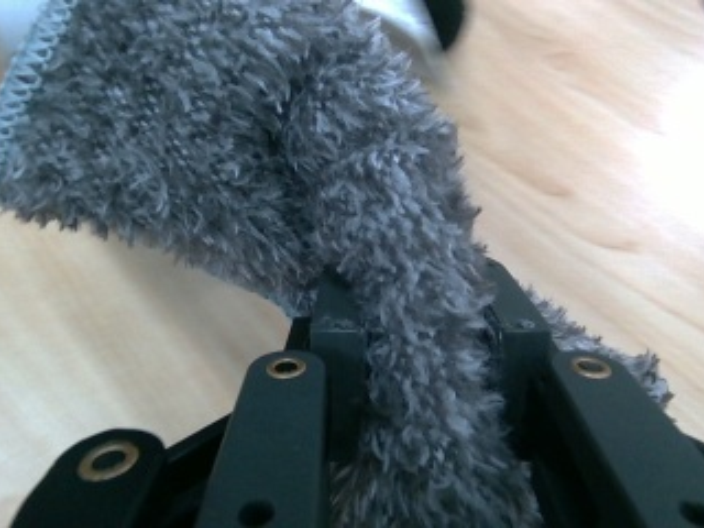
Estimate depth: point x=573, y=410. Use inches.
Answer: 2.4 inches
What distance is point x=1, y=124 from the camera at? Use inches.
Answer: 3.8 inches
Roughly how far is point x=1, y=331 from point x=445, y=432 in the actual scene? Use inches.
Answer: 7.1 inches
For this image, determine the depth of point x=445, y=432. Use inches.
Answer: 2.8 inches
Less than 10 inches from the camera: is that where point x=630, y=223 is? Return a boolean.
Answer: true
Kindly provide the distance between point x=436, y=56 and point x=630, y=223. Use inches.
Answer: 4.6 inches
